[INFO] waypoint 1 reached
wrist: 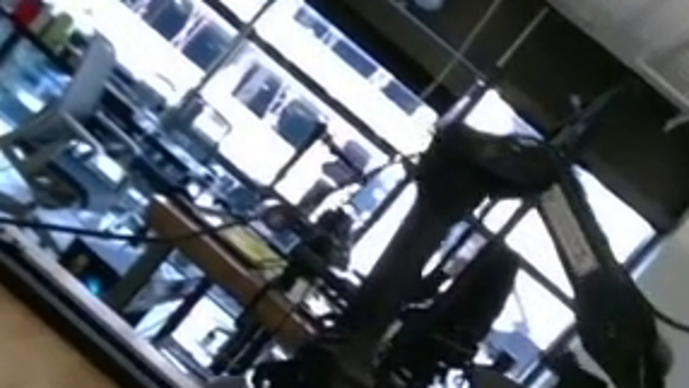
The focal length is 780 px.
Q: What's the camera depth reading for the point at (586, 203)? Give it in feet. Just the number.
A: 2.3
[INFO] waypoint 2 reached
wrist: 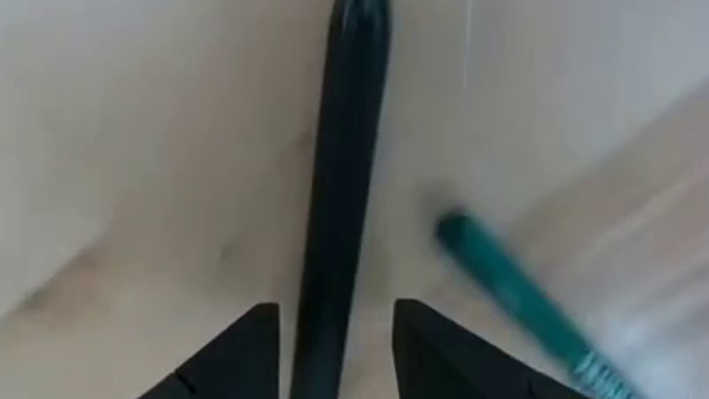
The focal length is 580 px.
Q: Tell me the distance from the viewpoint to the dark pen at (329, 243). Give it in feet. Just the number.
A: 0.3
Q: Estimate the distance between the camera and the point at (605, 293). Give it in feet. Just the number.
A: 0.4
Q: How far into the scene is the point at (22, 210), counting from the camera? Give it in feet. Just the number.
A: 0.3
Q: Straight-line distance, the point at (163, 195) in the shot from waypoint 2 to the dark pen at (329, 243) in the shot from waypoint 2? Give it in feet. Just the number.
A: 0.1
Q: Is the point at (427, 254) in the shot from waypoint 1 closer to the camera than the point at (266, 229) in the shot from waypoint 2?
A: no
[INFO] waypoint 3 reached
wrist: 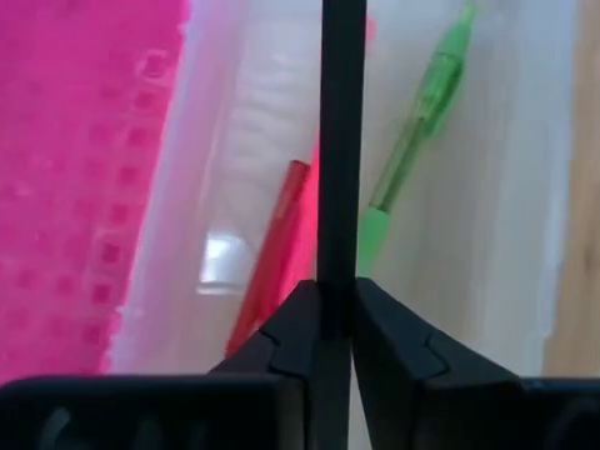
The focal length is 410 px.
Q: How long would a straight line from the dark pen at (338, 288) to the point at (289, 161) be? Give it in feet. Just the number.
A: 0.3
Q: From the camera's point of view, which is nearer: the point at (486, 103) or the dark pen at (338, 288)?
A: dark pen at (338, 288)
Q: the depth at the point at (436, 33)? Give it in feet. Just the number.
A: 0.6
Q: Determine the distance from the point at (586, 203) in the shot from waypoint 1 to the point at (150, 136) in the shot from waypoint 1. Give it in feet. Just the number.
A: 10.9
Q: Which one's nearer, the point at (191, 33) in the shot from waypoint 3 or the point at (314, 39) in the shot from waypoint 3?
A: point at (191, 33) in the shot from waypoint 3
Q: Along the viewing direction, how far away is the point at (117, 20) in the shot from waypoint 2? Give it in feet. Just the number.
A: 0.3
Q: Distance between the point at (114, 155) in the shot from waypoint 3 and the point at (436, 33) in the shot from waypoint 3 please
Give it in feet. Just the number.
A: 0.5
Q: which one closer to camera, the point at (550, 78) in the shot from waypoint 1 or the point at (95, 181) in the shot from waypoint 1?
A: point at (95, 181) in the shot from waypoint 1
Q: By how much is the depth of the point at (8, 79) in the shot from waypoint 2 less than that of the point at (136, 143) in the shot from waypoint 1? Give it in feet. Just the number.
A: 12.1
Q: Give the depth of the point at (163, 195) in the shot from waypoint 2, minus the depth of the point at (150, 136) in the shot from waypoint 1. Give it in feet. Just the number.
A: -12.2
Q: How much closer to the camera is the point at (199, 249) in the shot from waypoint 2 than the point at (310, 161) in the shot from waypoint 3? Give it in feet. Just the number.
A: 0.2
